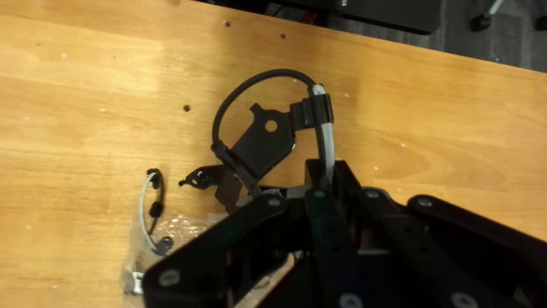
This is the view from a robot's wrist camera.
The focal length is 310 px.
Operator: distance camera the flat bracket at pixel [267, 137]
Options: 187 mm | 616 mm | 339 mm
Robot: 187 mm
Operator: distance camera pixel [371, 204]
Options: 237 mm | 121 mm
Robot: 121 mm
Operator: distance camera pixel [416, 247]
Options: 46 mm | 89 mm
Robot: 89 mm
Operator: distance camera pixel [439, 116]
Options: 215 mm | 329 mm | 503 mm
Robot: 503 mm
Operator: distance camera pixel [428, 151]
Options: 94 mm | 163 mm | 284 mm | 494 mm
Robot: 494 mm
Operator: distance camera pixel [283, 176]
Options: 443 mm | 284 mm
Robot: 443 mm
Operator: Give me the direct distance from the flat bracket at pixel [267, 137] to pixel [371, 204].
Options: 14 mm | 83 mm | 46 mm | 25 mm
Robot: 83 mm
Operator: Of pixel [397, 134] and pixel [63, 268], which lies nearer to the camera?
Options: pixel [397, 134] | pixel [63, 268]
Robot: pixel [63, 268]
